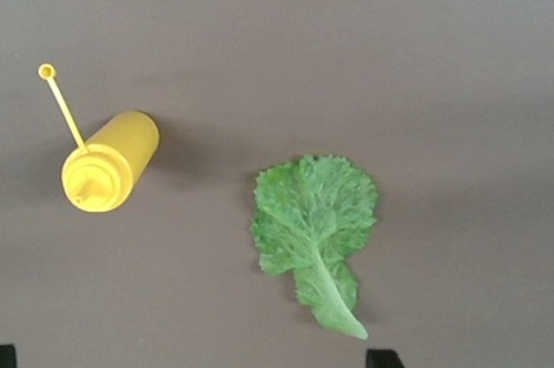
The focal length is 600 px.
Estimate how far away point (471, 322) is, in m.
0.567
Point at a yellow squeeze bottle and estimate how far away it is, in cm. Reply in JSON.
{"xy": [100, 174], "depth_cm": 38.2}
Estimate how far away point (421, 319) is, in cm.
56.7
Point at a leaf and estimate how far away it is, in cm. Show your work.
Position in the image: (315, 201)
Edge pixels: (306, 306), (318, 157)
Apparent size = √((318 − 306)² + (306 − 157)²) = 149 px
Physical size ≈ 13.6 cm
Distance from the camera = focal length × physical size / apparent size = 600 × 13.6 / 149 = 54.8 cm
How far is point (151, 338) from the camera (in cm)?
57.5
